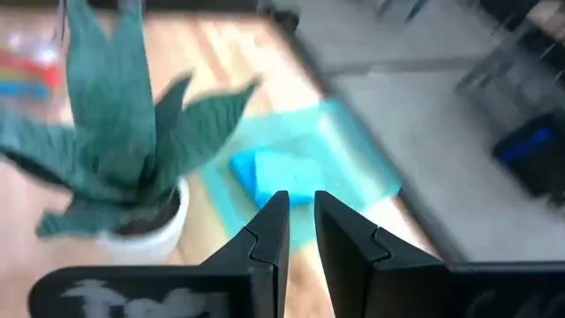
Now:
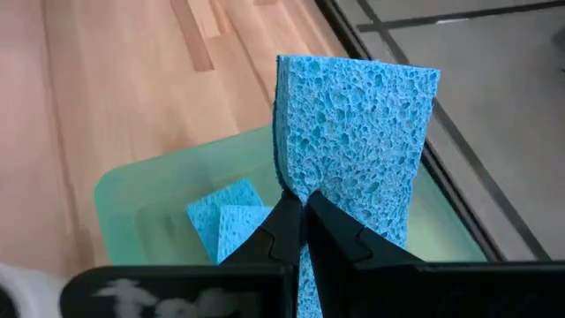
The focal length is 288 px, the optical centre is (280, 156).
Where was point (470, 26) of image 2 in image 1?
[393, 77]
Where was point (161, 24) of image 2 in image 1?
[191, 56]
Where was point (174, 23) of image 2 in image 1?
[200, 56]
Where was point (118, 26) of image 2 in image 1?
[164, 56]
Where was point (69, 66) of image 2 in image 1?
hidden
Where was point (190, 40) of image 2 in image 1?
[212, 68]
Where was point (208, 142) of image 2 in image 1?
hidden
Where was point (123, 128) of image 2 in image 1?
hidden
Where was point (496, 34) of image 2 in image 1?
[412, 85]
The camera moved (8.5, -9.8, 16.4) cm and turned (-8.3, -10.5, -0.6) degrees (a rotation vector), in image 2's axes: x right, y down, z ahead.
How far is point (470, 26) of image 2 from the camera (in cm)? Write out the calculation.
In image 1: (393, 77)
Lens distortion: small
Corrected for the turn = (393, 77) rotated by (8.3, 10.5, 0.6) degrees = (470, 21)
Shift in y = 21 - 26 = -5 px, too small to triangulate
Depth: about 201.2 cm
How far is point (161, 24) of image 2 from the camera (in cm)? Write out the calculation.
In image 1: (191, 56)
Lens distortion: small
Corrected for the turn = (191, 56) rotated by (8.3, 10.5, 0.6) degrees = (244, 11)
Shift in x = 244 - 161 = 83 px
Pixels from centre = 244 - 280 = -36 px
Depth = (focal length * move right - pixels from centre * move ahead) / shift = (288 * 8.5 - (-36) * 16.4) / 83 = (2448 - (-590.4)) / 83 = 3038.4 / 83 = 36.6 cm
